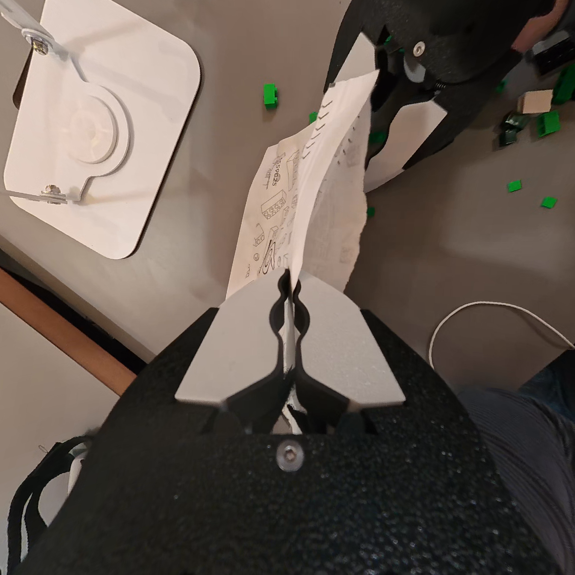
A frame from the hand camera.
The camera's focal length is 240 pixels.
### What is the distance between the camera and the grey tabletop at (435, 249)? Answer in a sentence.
I'd say 23.2 cm.

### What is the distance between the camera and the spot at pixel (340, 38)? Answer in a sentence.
I'd say 15.2 cm.

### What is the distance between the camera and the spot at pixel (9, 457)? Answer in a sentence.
I'd say 28.6 cm.

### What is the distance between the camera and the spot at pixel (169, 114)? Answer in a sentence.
I'd say 23.7 cm.

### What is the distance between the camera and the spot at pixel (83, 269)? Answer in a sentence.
I'd say 28.2 cm.

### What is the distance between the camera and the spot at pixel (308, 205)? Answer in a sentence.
I'd say 11.5 cm.

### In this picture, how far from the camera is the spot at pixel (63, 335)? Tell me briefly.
Roughly 25.9 cm.

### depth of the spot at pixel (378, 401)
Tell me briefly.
Maybe 6.4 cm.

